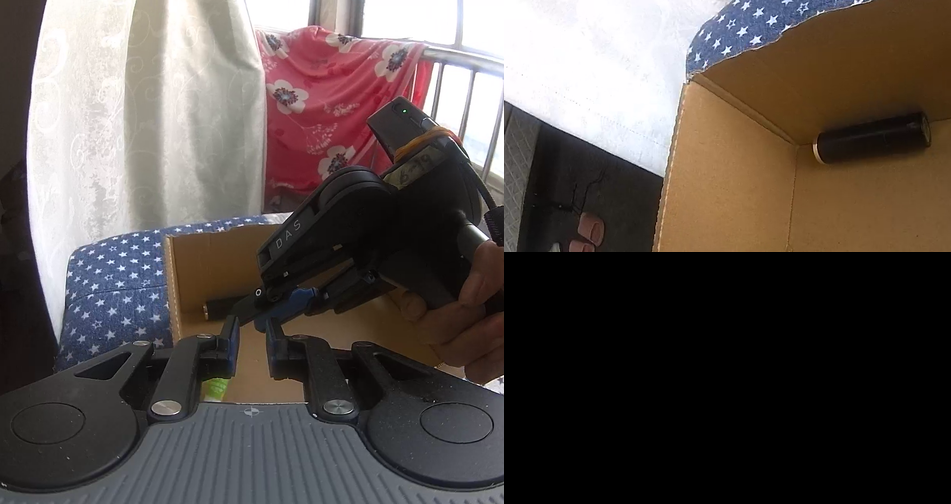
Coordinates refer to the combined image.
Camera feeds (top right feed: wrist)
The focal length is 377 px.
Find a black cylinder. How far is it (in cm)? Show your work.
Location: (873, 138)
Edge pixels: (869, 122), (874, 158)
Size in the image = sqrt((874 - 869)^2 + (158 - 122)^2) = 36 px
True size: about 2.2 cm
Depth = focal length * true size / size in the image = 377 * 2.2 / 36 = 23.0 cm
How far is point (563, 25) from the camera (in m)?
0.287
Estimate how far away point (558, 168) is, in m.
1.807
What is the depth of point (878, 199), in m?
0.224
